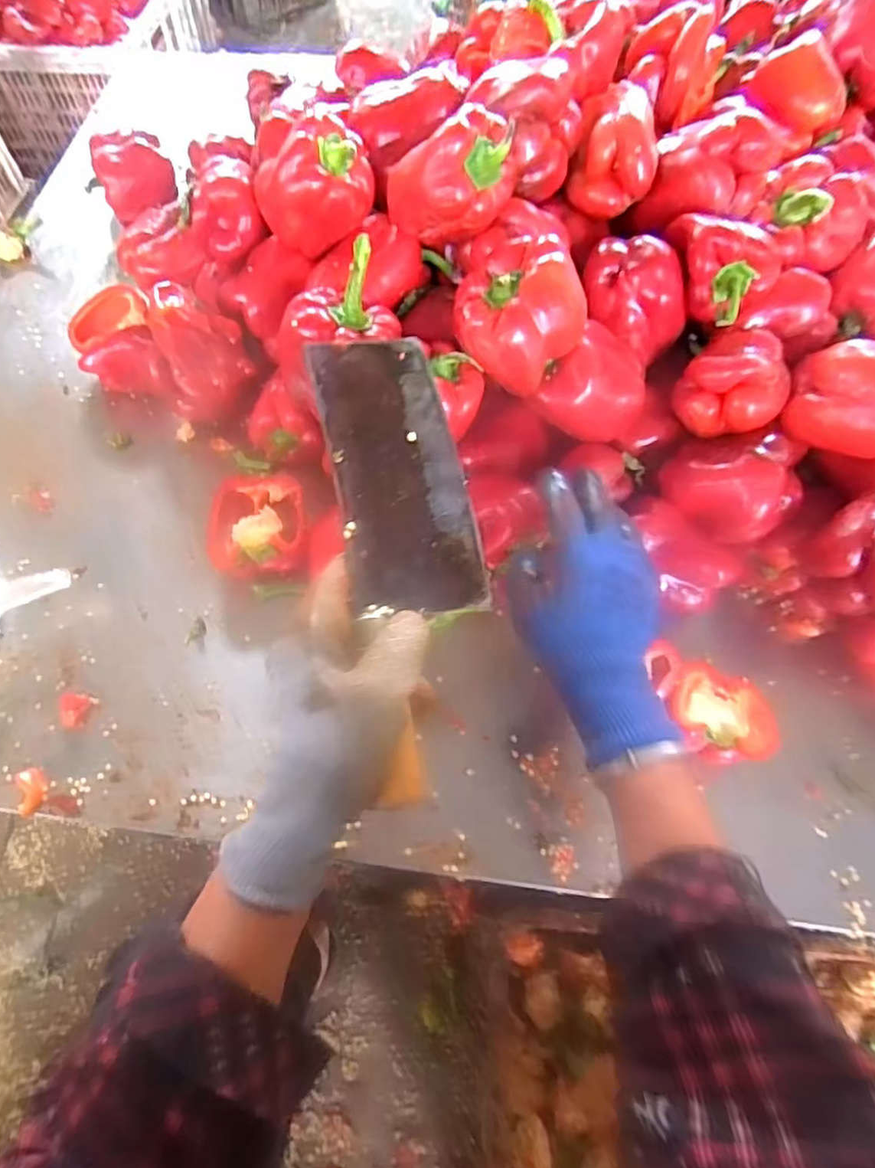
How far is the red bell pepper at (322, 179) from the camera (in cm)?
47.3
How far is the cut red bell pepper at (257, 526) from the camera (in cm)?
52.5
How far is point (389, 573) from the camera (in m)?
0.316
